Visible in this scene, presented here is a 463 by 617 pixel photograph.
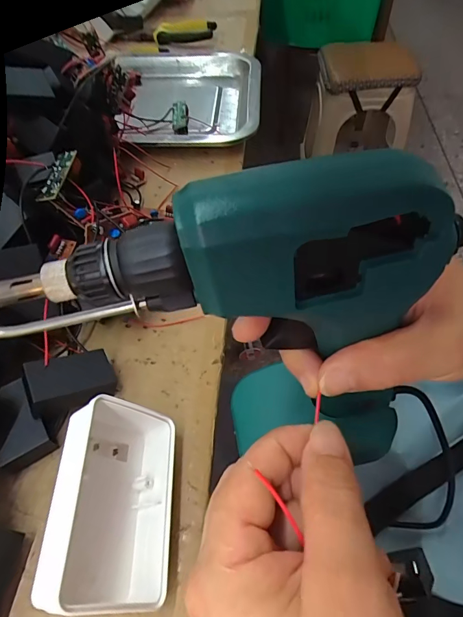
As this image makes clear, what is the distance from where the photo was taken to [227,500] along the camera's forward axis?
0.138 meters

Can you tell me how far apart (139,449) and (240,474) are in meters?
0.104

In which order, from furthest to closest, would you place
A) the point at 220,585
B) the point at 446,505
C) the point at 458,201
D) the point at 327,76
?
1. the point at 458,201
2. the point at 327,76
3. the point at 446,505
4. the point at 220,585

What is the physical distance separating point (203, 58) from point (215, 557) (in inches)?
22.07

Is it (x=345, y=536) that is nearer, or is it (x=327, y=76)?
(x=345, y=536)

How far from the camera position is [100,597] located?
18.1 centimetres

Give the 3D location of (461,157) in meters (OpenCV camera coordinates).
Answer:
(1.009, -0.662, 1.723)

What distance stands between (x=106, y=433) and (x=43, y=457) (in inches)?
1.79

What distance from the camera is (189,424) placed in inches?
9.62

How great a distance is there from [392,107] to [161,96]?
3.262 ft

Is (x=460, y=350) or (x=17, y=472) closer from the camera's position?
(x=460, y=350)

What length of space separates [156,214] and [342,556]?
0.966ft

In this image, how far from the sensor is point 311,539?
0.411 ft

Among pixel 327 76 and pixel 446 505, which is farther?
pixel 327 76

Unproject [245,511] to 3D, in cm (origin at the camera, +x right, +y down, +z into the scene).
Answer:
(0.5, 7.0, 13.5)

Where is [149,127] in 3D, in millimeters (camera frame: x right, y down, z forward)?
(-89, -198, 428)

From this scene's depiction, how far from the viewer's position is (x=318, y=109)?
1289 mm

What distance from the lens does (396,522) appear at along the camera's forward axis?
370 mm

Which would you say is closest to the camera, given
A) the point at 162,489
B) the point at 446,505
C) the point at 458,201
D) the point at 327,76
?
the point at 162,489

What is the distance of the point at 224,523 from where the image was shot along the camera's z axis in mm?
132

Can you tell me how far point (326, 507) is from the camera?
131 millimetres

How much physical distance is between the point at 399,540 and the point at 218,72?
22.70 inches

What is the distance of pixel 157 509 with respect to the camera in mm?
204
